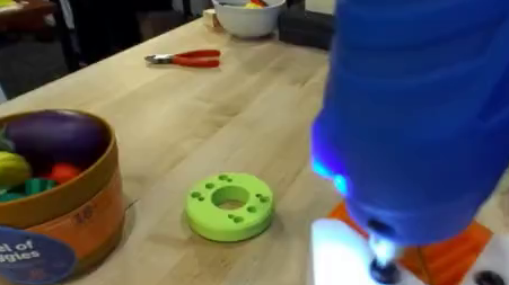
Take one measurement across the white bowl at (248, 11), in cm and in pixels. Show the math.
True size ~ 12.6 cm
Opposite edges: (216, 14), (279, 14)
Size in pixels = 279 - 216 = 63 px
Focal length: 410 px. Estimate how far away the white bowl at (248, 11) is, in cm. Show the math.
Depth = focal length * true size / size in pixels = 410 * 12.6 / 63 = 82.0 cm
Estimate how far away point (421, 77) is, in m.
0.090
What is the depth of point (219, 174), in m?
0.472
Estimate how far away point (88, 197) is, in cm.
31.4
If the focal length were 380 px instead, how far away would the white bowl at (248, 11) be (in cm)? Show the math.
Depth = focal length * true size / size in pixels = 380 * 12.6 / 63 = 76.0 cm
